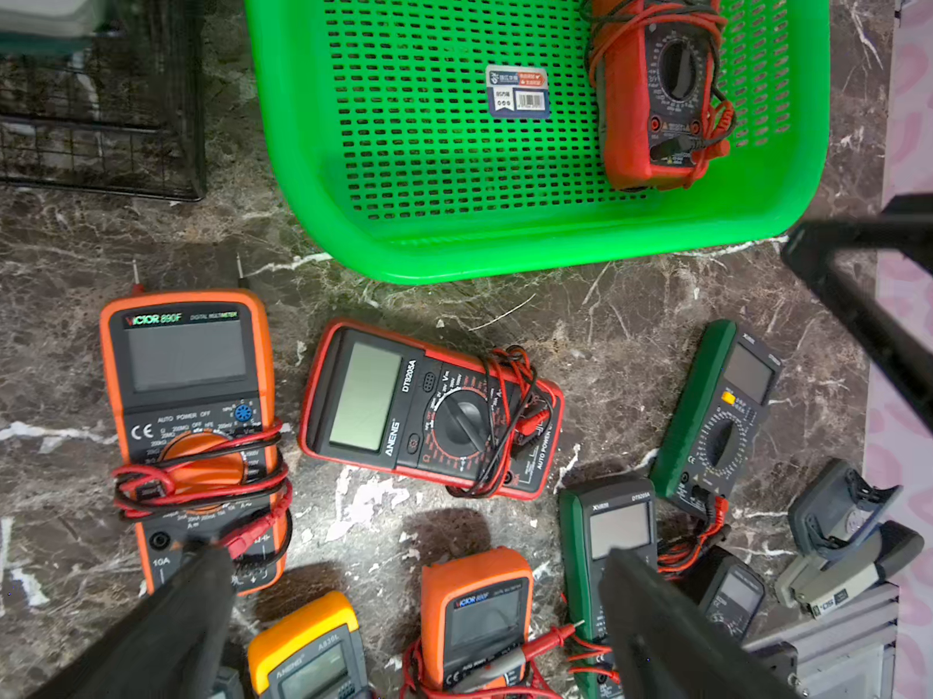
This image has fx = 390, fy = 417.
With a left-right mirroring error, which side of the gripper would the yellow ANENG meter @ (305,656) show up on in the camera image, left or right?
=> Right
To list the black multimeter @ (609,515) ahead of the red multimeter @ (406,411) when naming things across the image from one edge to the other, which edge, right or left, do you begin at?
=> Right
Suppose the robot is aiming for the orange multimeter @ (204,489) but is positioned above the black multimeter @ (609,515) by mistake. To fix this, should it move right or left?
=> Left
With image rows numbered from the top starting at zero, is the row number of the yellow ANENG meter smaller than that of the orange multimeter @ (204,489)?
=> No
Suppose a person claims the black multimeter @ (609,515) is farther from the lens than the orange multimeter @ (204,489). Is that person wrong or right?
=> Right
If the image is revealed gradually from the bottom up, which of the orange multimeter @ (204,489) or the yellow ANENG meter appears first?
=> The yellow ANENG meter
